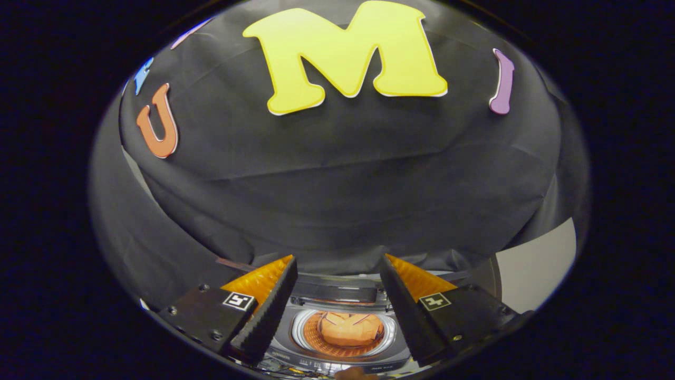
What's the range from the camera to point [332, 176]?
45.4 cm
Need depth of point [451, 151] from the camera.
38.3 cm
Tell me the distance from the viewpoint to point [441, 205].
55.2 cm
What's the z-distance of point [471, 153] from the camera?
38.0 cm
